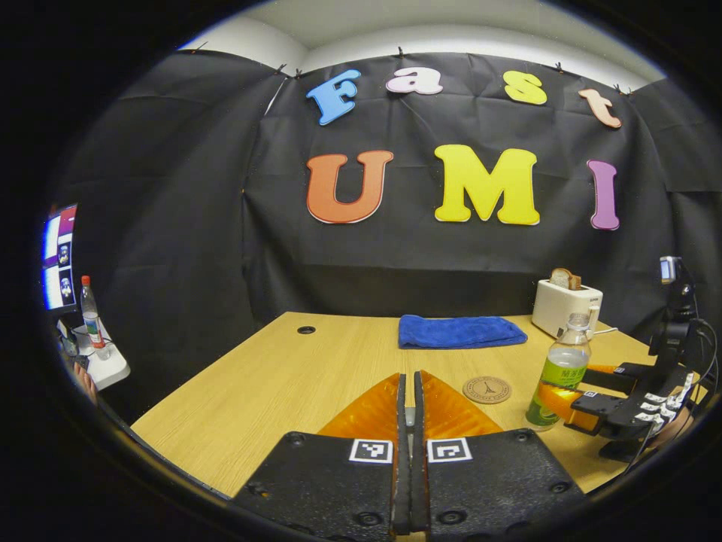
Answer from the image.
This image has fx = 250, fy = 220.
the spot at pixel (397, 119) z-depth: 707 millimetres.
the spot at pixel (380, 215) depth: 727 millimetres.
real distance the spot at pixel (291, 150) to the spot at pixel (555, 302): 1062 millimetres.
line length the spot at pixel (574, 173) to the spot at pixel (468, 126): 405 millimetres.
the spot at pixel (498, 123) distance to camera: 577 millimetres.
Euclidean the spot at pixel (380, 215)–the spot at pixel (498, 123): 567 millimetres.
